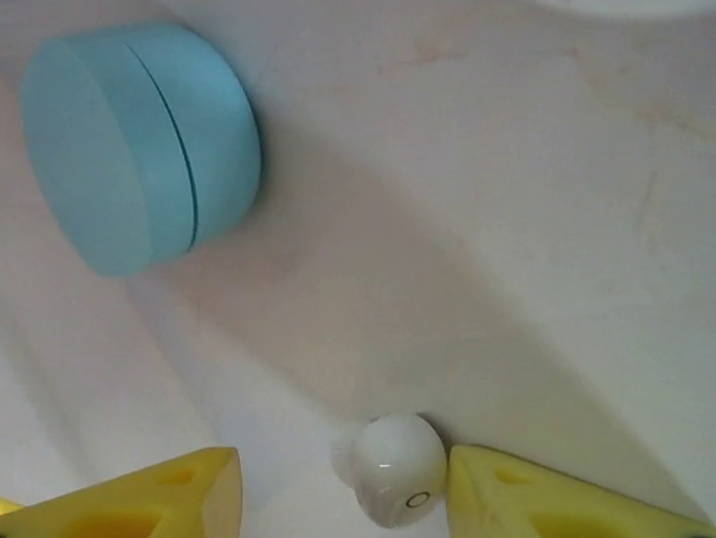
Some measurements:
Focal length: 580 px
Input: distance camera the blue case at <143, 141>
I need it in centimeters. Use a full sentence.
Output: The scene depth at the blue case at <143, 141> is 7.9 cm.
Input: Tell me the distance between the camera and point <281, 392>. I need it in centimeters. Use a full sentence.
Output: The distance between the camera and point <281, 392> comes out to 13.7 cm.
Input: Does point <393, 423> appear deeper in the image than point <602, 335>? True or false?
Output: true
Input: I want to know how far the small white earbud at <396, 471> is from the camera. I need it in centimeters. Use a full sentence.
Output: The camera is separated from the small white earbud at <396, 471> by 9.0 cm.
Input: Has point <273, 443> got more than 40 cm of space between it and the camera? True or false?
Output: false
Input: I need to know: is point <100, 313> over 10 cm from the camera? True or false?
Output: true
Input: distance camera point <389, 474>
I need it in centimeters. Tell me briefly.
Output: The picture puts point <389, 474> at a depth of 9.0 cm.
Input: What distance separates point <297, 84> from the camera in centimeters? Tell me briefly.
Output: The range from the camera to point <297, 84> is 8.4 cm.
